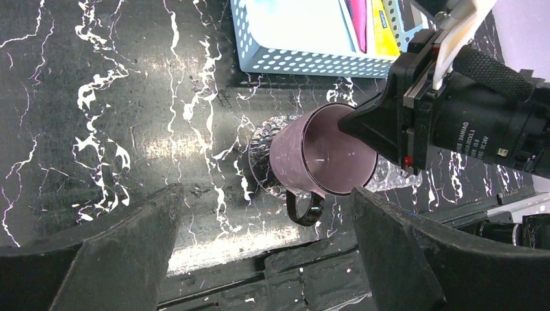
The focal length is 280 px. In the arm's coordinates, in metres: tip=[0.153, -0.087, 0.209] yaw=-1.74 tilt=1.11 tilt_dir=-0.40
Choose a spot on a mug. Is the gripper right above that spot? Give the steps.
Mug: pixel (290, 155)
Spot straight below the gripper: (196, 201)
Gap right in the picture ≈ 0.069 m
Gap up in the picture ≈ 0.042 m
Picture right, in the arm's axes = (cos(yaw), sin(yaw)) = (cos(-1.74), sin(-1.74)) = (-0.168, -0.986)
Picture up, in the arm's axes = (-sin(yaw), cos(yaw)) = (0.986, -0.168)
Move = gap right · picture right + gap up · picture up = 0.069 · (-0.168, -0.986) + 0.042 · (0.986, -0.168) = (0.030, -0.075) m
Target = tip + move = (0.153, -0.087) + (0.030, -0.075) = (0.183, -0.162) m
Length of the move = √(0.030² + (-0.075)²) = 0.081 m
Lined up (within 0.02 m)? 0.081 ≥ 0.02, so no
